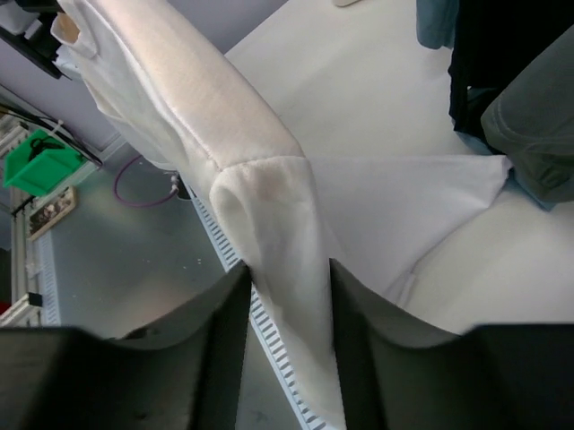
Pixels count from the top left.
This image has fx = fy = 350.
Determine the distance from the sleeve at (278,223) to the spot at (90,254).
Looks like 691 mm.
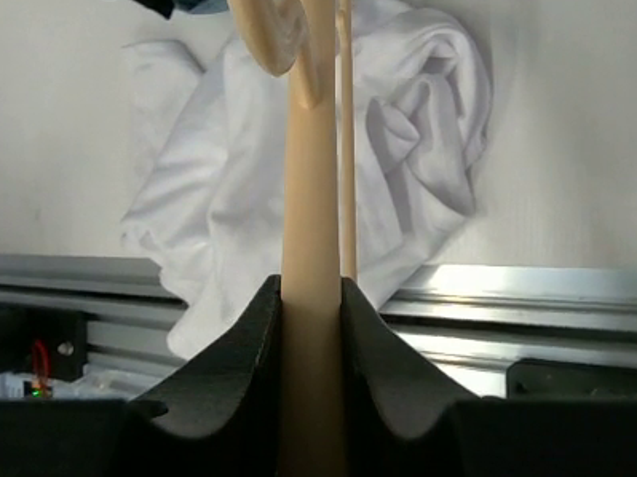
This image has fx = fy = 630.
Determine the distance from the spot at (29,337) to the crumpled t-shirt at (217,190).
Looks like 358 mm.
